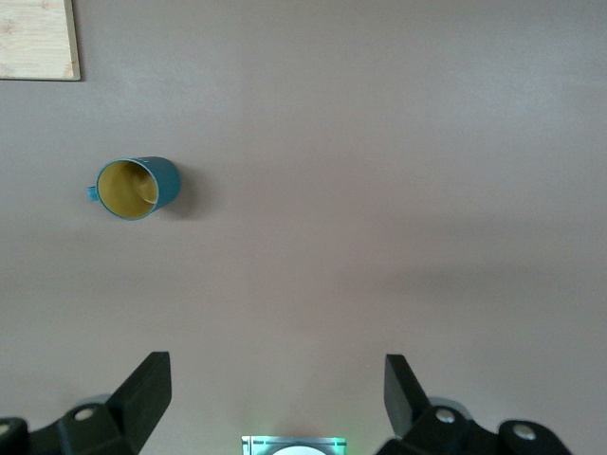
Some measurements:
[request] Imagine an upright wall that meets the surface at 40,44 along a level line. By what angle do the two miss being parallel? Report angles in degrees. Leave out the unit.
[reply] 89
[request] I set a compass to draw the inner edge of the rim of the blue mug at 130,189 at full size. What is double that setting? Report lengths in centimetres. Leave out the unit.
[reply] 7
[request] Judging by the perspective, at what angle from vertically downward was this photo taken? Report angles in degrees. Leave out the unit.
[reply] 14
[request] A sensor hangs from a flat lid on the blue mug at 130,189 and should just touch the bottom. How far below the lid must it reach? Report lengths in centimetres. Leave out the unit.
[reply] 9
